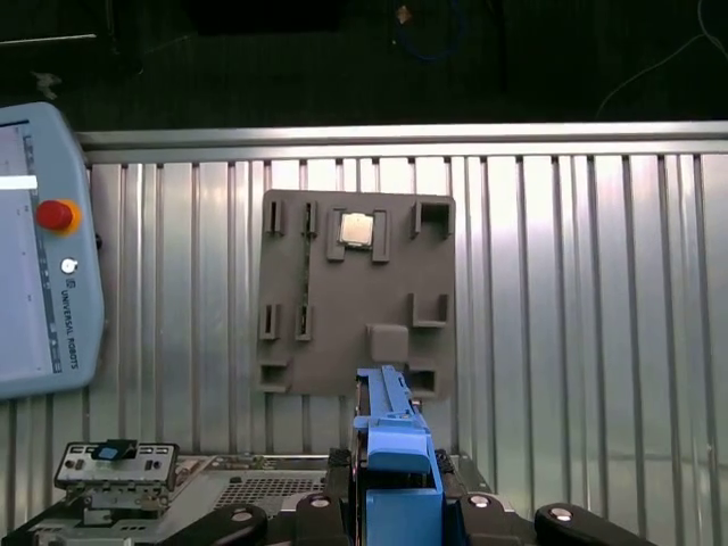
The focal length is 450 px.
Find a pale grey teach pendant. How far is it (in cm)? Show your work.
Location: (40, 251)
Endpoints: (52, 106), (52, 393)
Size in pixels = 393 − 106 = 287 px
Physical size ≈ 29.0 cm
Depth = focal length × physical size / size in pixels = 450 × 29.0 / 287 = 45.5 cm
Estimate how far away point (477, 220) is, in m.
0.493
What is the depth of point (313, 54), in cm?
133.3
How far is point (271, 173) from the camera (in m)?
0.493
